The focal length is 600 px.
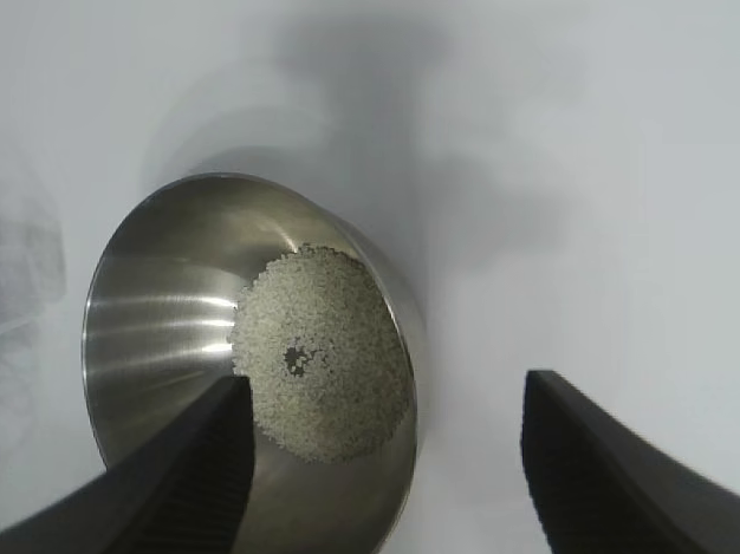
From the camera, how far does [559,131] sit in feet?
0.975

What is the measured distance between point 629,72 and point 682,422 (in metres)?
0.163

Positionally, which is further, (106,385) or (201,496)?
(106,385)

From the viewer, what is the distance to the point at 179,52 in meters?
0.400

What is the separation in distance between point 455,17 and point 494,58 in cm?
3.3

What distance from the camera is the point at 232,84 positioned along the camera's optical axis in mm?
381

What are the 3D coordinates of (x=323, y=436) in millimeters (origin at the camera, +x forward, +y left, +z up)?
(349, 27, -91)

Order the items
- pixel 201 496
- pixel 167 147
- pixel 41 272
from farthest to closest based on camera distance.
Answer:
pixel 41 272
pixel 167 147
pixel 201 496

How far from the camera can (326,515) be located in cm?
30.8

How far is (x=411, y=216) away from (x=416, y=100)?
6.3cm

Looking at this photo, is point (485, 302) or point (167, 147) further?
point (167, 147)

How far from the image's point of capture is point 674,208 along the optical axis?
0.277m

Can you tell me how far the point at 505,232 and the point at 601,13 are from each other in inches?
4.45

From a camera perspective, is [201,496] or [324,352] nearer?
[201,496]

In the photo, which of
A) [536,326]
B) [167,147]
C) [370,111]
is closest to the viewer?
[536,326]

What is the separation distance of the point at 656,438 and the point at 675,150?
0.132 m

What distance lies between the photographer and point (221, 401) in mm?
105

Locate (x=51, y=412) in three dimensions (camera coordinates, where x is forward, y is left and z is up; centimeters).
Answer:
(45.4, 23.3, -10.0)

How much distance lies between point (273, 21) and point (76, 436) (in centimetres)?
31.8

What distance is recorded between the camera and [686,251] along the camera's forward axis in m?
0.275

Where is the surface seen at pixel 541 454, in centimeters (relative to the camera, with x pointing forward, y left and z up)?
(11.0, -3.1, -3.2)

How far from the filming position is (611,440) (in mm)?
91

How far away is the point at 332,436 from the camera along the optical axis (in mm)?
346
